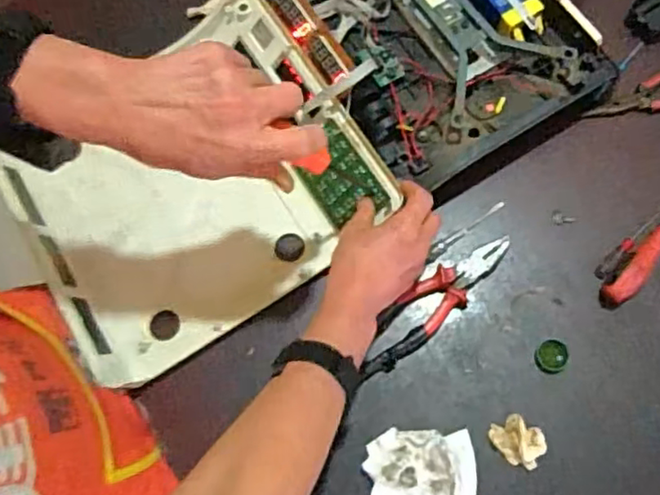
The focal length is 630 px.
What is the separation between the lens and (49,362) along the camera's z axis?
542 mm

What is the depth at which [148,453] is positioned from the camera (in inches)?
23.97

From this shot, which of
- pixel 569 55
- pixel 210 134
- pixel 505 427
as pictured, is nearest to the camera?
pixel 210 134

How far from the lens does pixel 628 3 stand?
2.388 feet

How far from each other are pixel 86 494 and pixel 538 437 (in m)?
0.39

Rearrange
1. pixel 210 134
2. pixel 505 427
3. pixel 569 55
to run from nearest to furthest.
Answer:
pixel 210 134 → pixel 505 427 → pixel 569 55

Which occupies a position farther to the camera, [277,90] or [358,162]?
[358,162]

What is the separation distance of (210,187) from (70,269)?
0.546 ft

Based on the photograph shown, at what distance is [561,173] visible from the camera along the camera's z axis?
682mm

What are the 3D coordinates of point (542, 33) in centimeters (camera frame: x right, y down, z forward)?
(24.2, -24.2, 68.8)

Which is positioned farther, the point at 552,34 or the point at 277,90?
the point at 552,34

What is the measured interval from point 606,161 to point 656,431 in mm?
288

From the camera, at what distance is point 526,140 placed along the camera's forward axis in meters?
0.70

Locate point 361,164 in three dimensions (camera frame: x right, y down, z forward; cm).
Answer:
(3.4, -8.7, 65.2)

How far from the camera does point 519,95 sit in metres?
0.67

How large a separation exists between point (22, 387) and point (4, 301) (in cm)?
13.3

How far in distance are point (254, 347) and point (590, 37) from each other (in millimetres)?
499

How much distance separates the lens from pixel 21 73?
393mm

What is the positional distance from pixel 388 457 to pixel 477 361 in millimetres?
128

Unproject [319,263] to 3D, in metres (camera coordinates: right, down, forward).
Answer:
(-0.009, 0.016, 0.670)

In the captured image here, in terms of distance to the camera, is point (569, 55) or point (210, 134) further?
point (569, 55)

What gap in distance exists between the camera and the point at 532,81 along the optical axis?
68.2cm

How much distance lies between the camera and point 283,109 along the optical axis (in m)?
0.45
